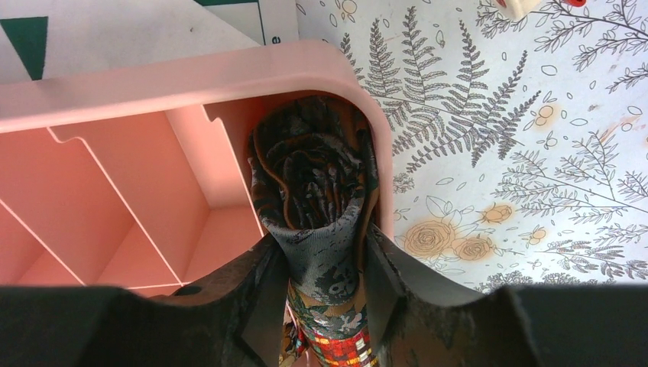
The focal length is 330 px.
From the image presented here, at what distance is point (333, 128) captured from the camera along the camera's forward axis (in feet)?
0.470

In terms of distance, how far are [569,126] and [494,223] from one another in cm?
8.7

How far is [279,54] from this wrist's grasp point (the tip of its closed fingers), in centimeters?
8.1

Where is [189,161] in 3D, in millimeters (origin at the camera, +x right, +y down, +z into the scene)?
(-94, -18, 226)

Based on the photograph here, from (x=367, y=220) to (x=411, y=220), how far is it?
0.151 m

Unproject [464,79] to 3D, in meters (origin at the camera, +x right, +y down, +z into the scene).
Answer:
(0.083, -0.065, 0.198)

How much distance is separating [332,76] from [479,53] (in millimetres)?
124

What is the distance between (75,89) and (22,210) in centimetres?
7.1

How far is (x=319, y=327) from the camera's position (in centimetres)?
14.2

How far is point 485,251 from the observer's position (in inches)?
11.00

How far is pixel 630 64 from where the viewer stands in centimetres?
19.0

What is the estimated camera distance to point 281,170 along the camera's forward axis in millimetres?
134

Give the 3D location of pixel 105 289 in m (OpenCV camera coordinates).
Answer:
(-0.023, 0.010, 0.034)

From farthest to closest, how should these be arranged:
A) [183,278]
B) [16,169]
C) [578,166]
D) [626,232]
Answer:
[626,232] > [578,166] > [183,278] > [16,169]

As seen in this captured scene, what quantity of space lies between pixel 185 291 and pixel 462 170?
0.209 metres

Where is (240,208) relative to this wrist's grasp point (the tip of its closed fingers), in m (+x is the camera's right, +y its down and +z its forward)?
(-0.064, -0.003, 0.099)

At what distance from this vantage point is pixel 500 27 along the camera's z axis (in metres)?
0.182

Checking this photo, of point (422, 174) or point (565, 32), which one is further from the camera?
point (422, 174)

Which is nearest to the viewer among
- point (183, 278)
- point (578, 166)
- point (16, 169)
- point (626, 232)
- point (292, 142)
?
point (292, 142)

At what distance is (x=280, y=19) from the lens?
0.182 meters

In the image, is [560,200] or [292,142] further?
[560,200]

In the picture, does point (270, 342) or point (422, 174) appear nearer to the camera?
point (270, 342)

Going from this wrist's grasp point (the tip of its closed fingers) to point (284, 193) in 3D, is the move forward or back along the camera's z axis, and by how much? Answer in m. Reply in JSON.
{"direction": "back", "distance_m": 0.021}

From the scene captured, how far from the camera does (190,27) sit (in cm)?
18.5

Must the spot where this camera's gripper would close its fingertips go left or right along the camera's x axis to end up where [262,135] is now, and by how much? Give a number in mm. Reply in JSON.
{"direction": "left", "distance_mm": 27}

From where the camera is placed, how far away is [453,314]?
0.044 metres

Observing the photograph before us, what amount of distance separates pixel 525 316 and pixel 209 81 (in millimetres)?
119
